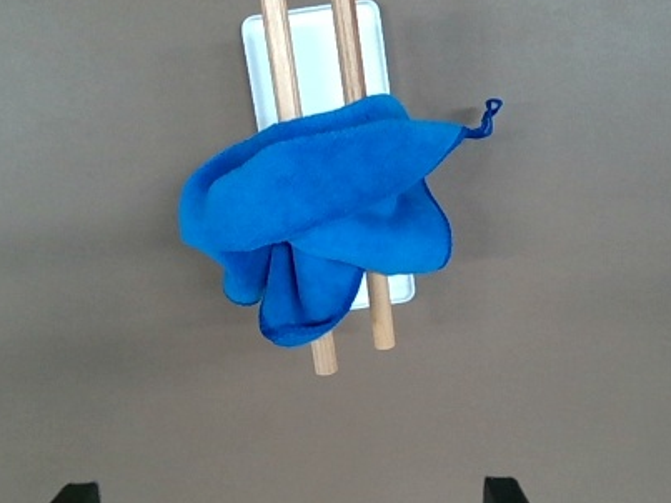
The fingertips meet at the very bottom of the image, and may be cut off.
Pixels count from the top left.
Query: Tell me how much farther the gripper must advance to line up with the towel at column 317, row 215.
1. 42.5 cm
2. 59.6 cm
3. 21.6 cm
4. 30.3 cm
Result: 3.
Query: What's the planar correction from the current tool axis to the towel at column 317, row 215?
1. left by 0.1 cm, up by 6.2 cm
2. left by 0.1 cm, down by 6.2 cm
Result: 1.
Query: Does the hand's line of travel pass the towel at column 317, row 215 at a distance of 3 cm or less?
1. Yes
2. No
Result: 2.
